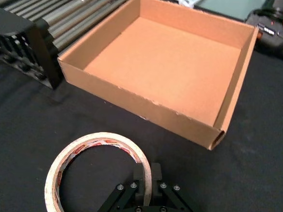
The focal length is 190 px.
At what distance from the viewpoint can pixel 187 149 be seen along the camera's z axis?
0.655 ft

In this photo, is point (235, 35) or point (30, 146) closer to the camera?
point (30, 146)

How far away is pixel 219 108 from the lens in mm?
232

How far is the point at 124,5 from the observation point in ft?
0.994

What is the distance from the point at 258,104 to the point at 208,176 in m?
0.121

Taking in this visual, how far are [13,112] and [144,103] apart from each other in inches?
6.22

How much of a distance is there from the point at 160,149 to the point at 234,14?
1.041ft

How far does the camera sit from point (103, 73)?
0.865 feet

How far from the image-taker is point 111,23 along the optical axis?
0.941ft

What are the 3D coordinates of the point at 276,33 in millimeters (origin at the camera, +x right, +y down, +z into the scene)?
(197, -107, 280)

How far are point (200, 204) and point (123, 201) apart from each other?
74mm

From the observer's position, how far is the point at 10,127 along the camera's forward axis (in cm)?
21.1

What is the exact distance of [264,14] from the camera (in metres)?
0.283

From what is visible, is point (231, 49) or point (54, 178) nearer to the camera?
point (54, 178)

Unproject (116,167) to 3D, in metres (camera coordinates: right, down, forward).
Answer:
(-0.025, 0.060, 0.186)

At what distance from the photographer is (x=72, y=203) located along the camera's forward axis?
16.6cm
